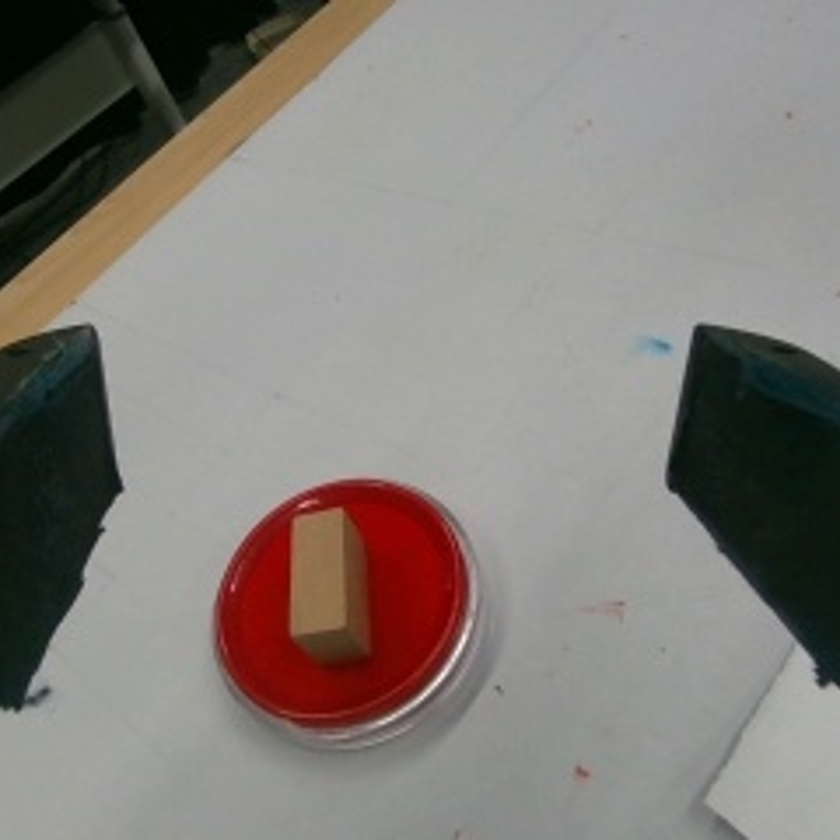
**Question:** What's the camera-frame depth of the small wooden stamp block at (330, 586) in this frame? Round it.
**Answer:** 19 centimeters

